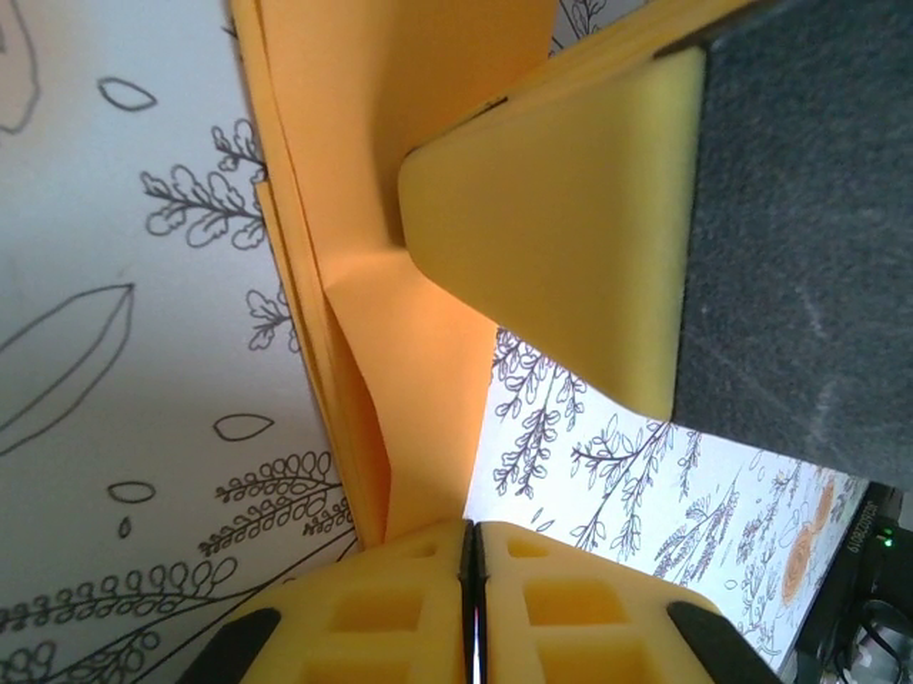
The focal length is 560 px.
[INFO] distance from camera to the orange sheet seen at (357, 79) (inches): 2.7
[INFO] gripper-frame up/down to the orange sheet seen at (357, 79) (inches): up 2.8
[INFO] the orange sheet seen at (357, 79) left/right from fingers (inches): left 0.6
